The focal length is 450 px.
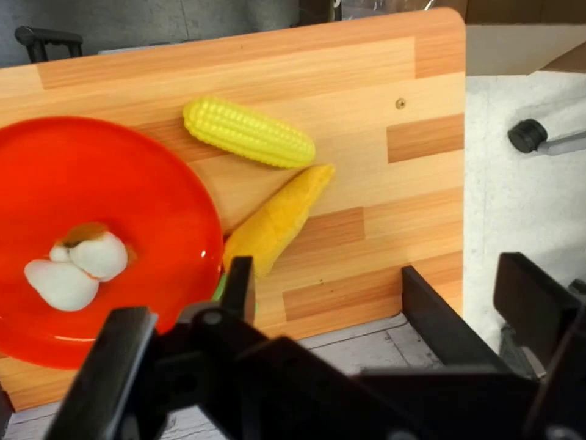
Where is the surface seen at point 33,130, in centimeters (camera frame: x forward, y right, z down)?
(28.5, -16.3, -5.6)

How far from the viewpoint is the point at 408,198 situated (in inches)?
13.97

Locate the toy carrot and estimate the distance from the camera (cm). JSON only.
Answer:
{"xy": [281, 220], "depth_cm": 31.3}

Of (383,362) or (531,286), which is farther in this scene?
(383,362)

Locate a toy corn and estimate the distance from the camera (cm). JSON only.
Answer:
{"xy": [249, 134], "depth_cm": 28.5}

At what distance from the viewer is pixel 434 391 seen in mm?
91

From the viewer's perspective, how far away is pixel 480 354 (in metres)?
0.295

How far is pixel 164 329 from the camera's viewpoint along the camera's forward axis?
336 mm

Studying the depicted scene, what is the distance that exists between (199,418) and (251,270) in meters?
0.224

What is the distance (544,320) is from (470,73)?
0.636 metres

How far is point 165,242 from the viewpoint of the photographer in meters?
0.328

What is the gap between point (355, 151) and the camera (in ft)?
1.094

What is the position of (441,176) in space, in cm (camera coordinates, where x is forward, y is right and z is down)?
(35.4, 11.8, -3.5)

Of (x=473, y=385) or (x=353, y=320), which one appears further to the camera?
(x=353, y=320)

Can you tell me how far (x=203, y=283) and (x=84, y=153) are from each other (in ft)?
0.403

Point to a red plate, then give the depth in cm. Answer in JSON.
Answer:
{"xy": [64, 172], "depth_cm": 29.9}

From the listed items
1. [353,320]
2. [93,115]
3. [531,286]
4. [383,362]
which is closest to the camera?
[531,286]

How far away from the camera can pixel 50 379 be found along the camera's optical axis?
0.351 m

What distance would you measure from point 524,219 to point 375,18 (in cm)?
87.9

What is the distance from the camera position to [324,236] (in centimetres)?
35.3
